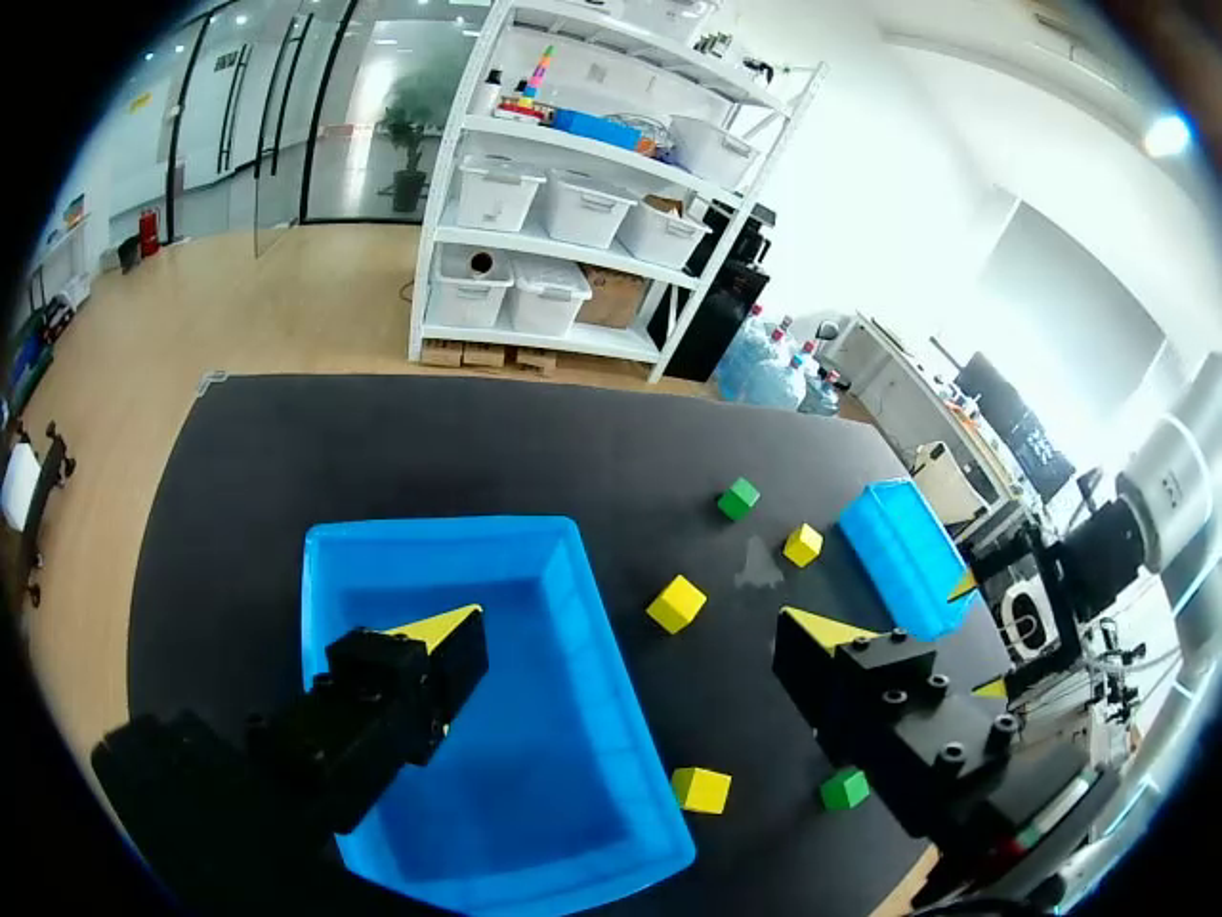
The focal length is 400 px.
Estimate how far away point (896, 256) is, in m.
2.331
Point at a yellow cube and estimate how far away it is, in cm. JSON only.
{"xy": [680, 600], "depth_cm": 29.4}
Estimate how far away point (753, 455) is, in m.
0.515
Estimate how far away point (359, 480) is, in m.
0.275
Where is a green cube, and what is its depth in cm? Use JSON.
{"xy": [739, 497], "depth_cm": 40.4}
